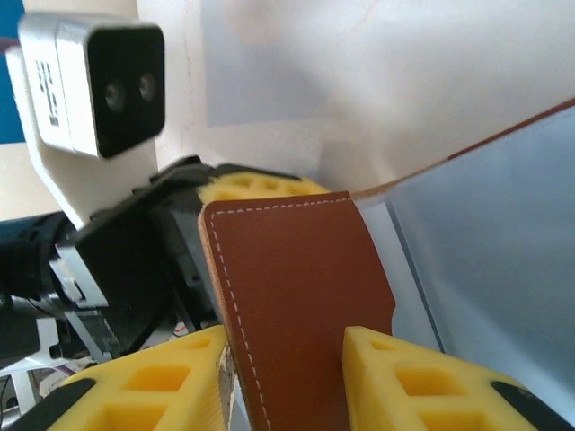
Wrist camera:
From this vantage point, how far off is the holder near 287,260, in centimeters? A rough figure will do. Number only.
10
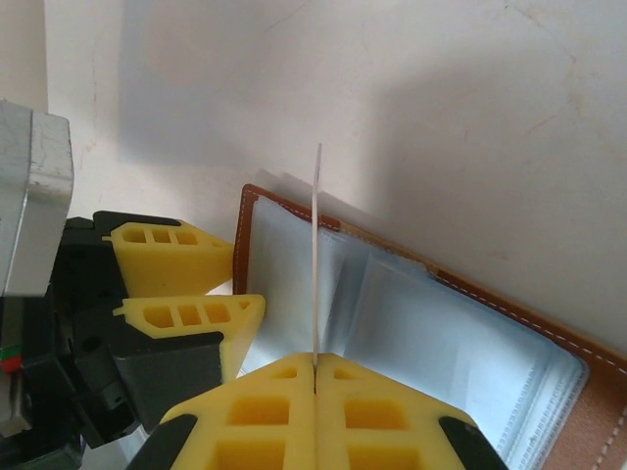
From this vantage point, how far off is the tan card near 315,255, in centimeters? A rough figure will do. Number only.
15
